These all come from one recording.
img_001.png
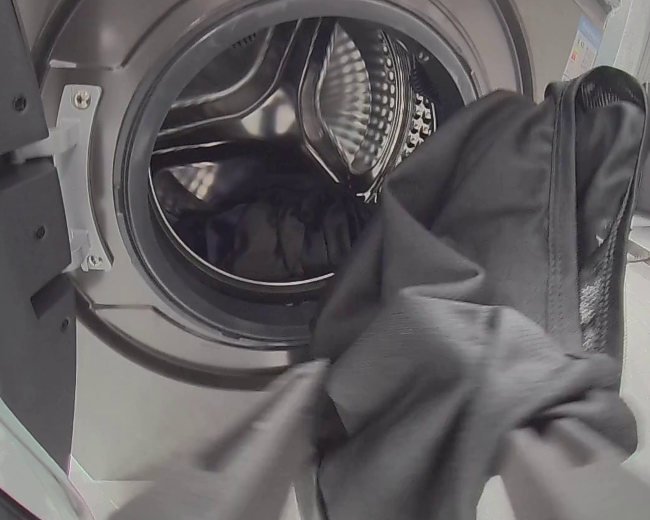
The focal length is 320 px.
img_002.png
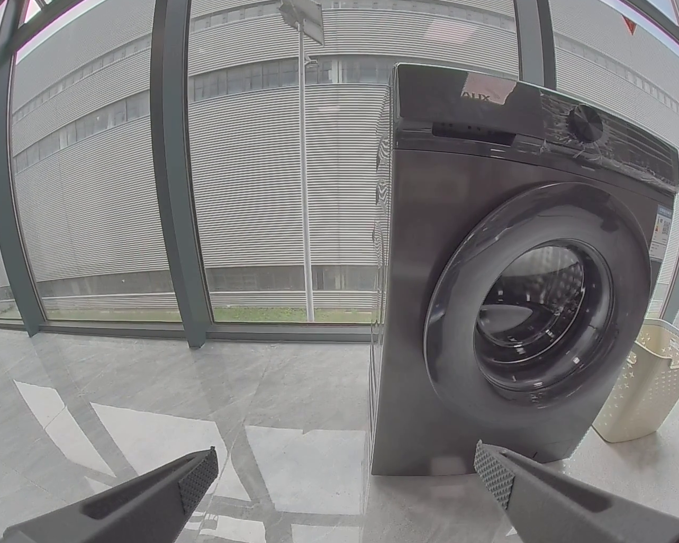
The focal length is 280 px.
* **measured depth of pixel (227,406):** 81.5cm.
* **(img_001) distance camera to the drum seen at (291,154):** 50.3cm.
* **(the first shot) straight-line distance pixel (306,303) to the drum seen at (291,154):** 25.3cm.
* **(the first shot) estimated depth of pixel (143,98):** 16.7cm.
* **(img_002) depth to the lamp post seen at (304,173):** 109.8cm.
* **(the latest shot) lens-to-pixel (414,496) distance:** 50.8cm.
